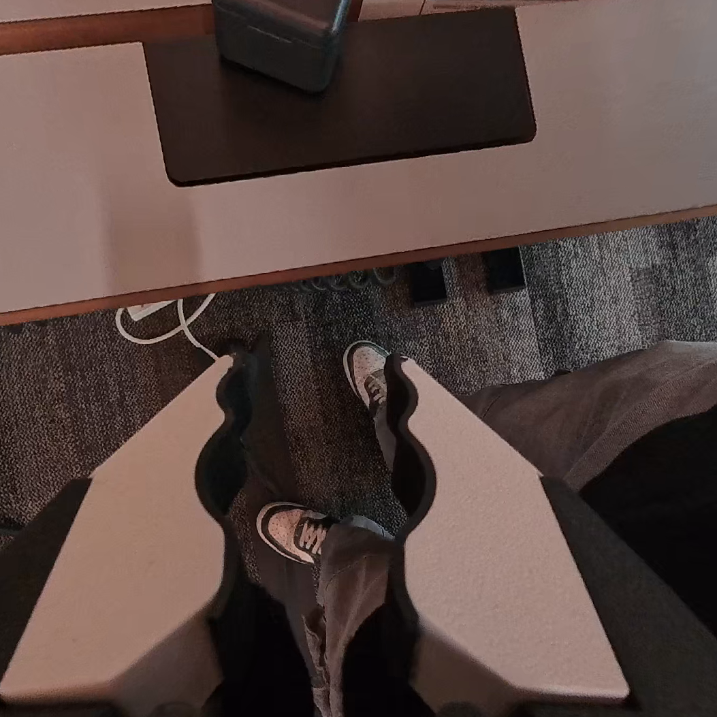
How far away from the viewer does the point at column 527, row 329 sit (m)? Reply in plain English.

1.266 meters from the camera.

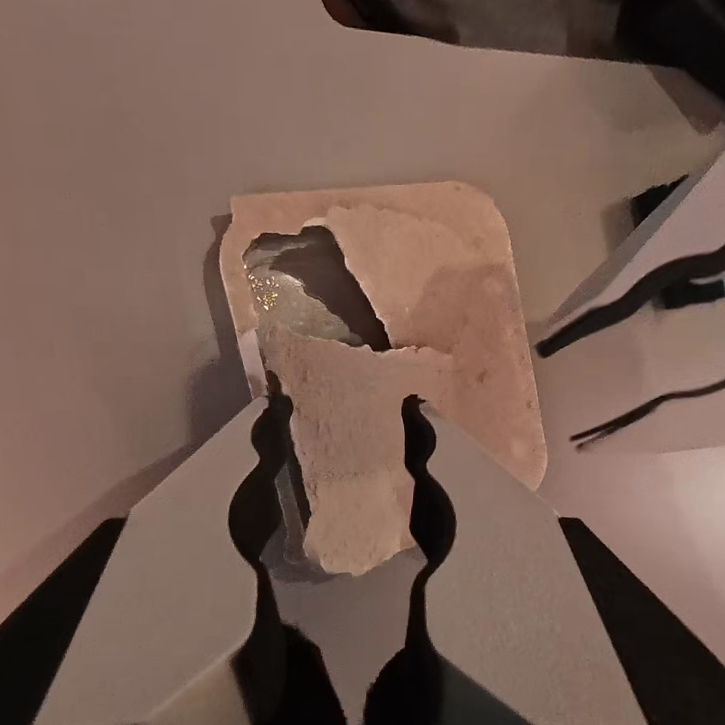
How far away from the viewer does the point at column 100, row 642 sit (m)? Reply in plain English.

0.066 meters from the camera.

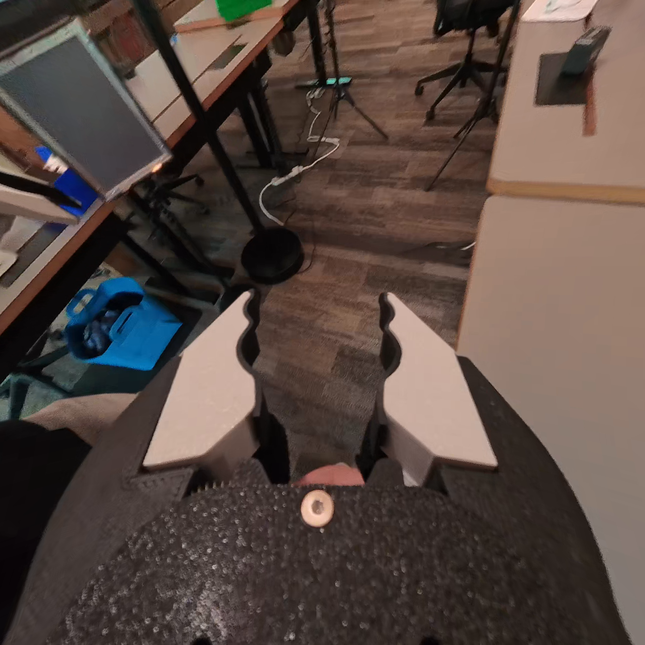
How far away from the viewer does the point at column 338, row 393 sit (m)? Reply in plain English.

1.215 meters from the camera.

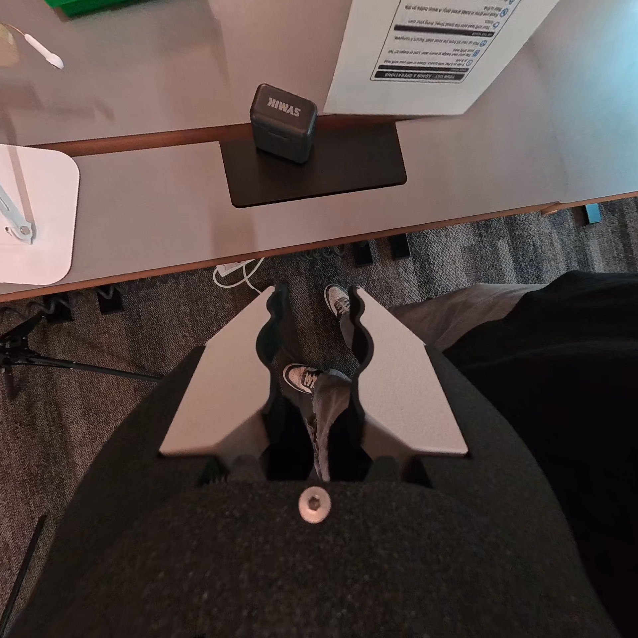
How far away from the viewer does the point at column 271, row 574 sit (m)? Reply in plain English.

0.042 meters from the camera.

